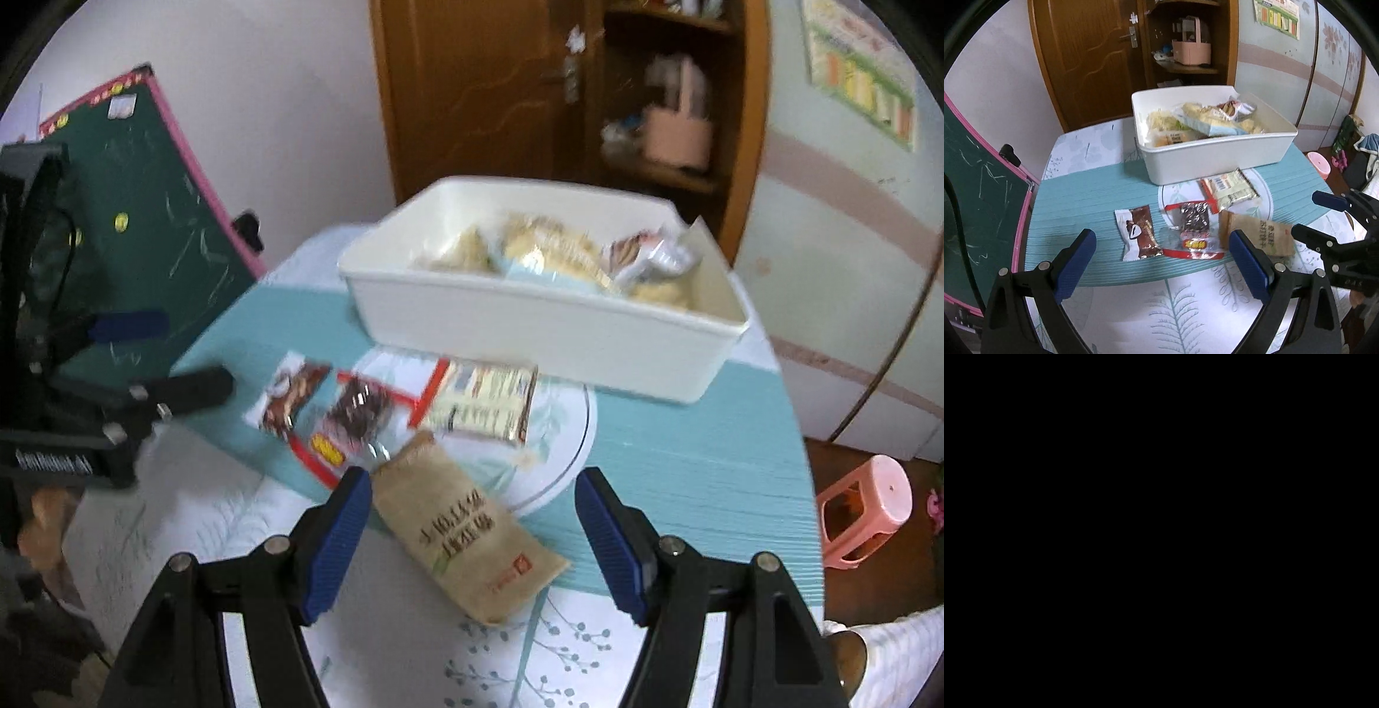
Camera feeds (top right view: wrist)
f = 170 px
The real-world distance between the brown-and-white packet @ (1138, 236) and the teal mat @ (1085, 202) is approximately 5.0 inches.
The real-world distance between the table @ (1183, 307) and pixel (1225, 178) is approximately 8.2 inches.
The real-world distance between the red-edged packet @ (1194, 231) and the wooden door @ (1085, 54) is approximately 56.1 inches.
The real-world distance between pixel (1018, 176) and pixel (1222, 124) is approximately 25.3 inches.
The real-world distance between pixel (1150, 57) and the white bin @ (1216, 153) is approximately 48.9 inches.
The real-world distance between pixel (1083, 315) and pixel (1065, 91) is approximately 60.3 inches.
